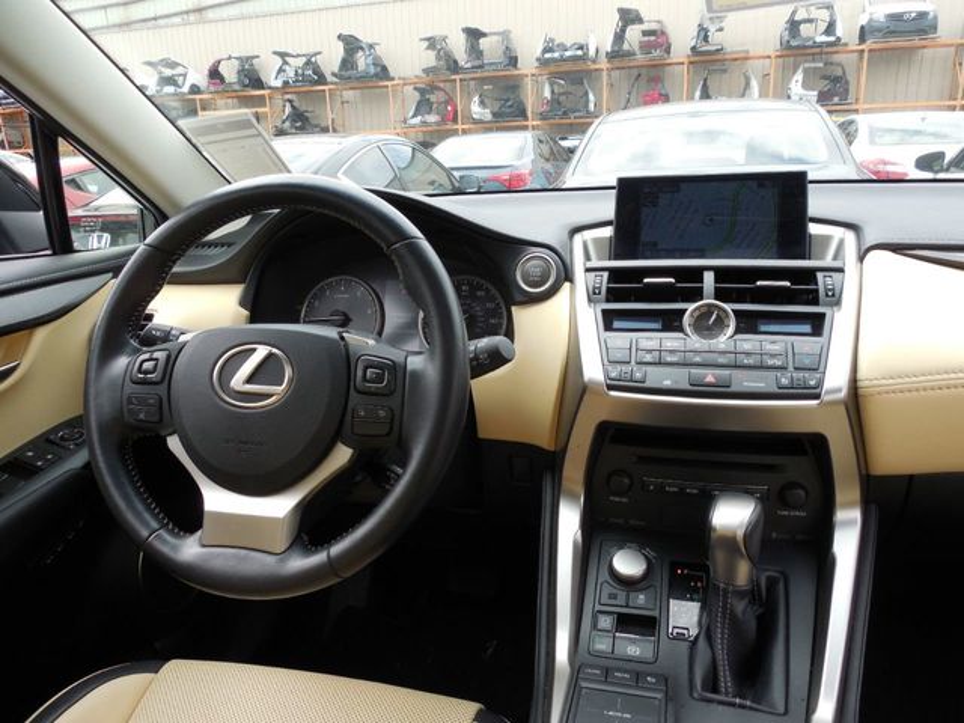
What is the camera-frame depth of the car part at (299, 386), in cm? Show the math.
Opposite edges: (280, 173), (280, 598)
Real span across the line of sight ~ 38.5 cm
Span in pixels = 598 - 173 = 425 px
Focal length ~ 700 px
Distance from the camera = focal length * real span / span in pixels = 700 * 38.5 / 425 = 63.4 cm
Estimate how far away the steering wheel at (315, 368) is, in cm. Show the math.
Opposite edges: (280, 174), (280, 600)
Real span across the line of sight ~ 38.6 cm
Span in pixels = 600 - 174 = 426 px
Distance from the camera = focal length * real span / span in pixels = 700 * 38.6 / 426 = 63.4 cm
